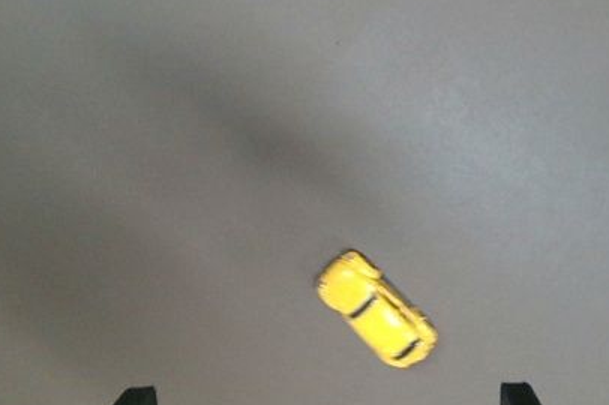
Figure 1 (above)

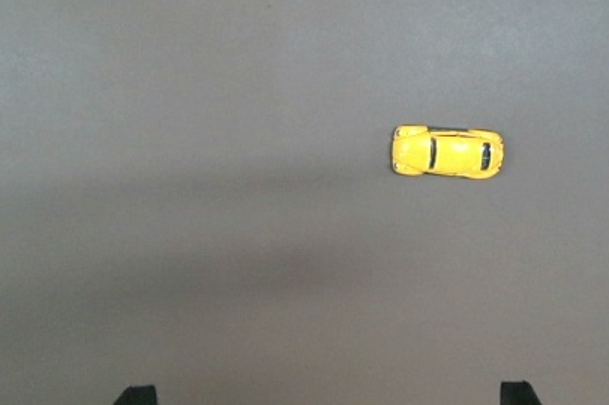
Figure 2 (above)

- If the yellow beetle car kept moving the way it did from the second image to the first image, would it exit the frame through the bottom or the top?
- the bottom
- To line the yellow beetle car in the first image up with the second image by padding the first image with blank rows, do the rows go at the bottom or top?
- bottom
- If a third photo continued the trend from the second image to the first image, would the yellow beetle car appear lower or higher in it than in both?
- lower
